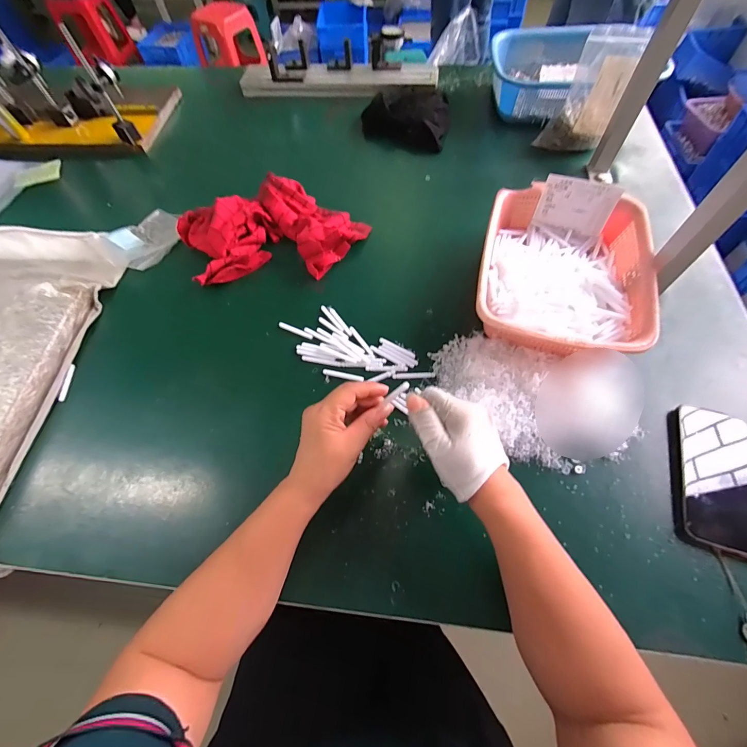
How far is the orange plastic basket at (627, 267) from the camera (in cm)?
51.1
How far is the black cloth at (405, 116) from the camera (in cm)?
76.5
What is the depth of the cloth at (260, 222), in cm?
60.8
